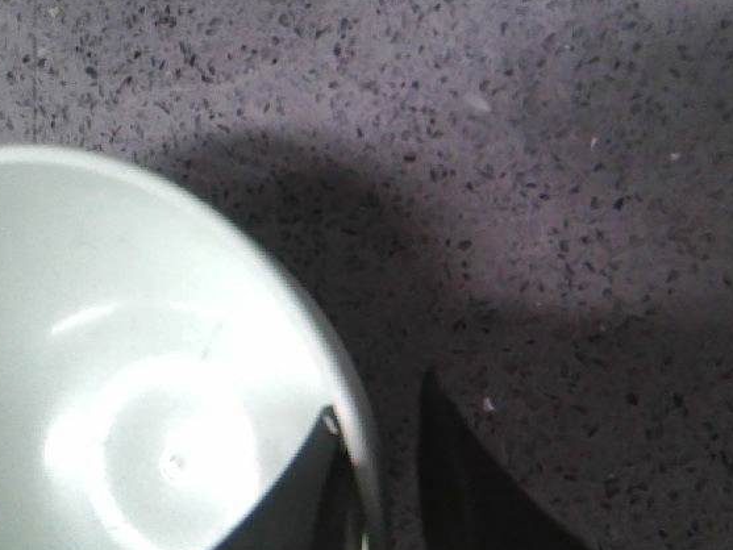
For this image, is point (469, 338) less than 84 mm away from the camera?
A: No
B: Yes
A
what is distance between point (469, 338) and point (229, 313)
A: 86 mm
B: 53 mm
B
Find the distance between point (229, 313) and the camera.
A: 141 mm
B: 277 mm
A
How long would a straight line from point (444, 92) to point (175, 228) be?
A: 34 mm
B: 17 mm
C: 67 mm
C
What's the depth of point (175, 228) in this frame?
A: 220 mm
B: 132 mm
B
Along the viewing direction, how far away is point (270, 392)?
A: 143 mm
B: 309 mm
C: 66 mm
A
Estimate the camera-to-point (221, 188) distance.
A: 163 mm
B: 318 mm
A
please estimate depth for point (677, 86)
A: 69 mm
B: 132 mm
B
